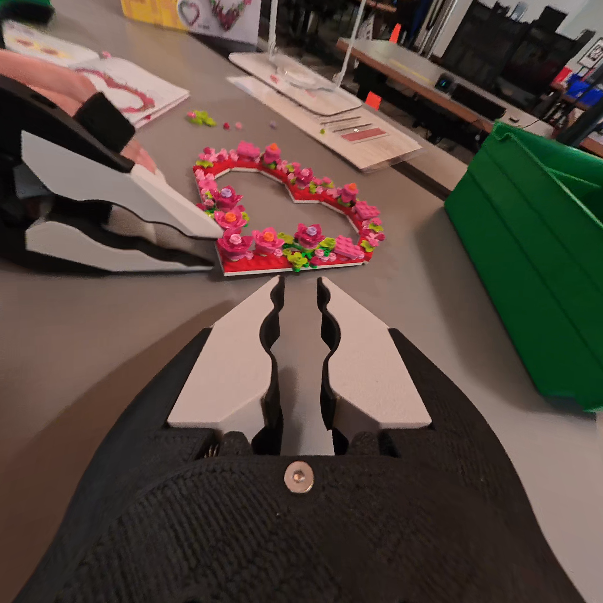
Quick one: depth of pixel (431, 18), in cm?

422.4

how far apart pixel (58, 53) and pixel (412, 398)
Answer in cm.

52.3

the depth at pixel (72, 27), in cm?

36.3

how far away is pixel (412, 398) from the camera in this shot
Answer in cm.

7.0

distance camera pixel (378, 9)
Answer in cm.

313.1

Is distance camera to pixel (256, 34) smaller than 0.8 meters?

yes

